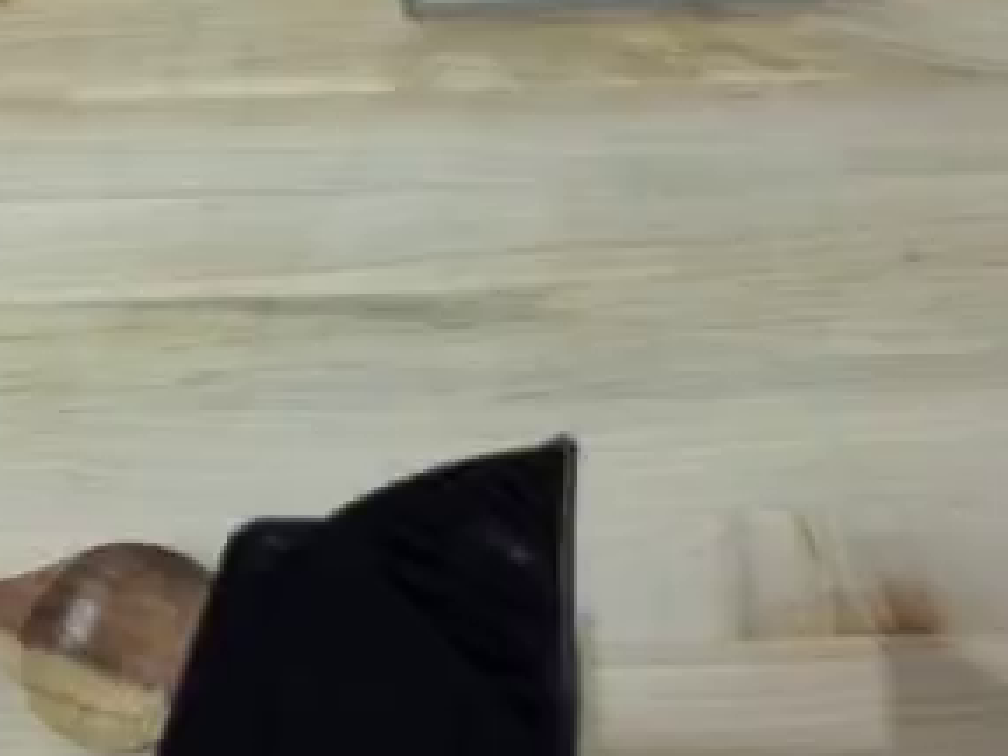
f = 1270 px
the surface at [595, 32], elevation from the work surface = 0.000 metres
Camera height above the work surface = 0.457 metres
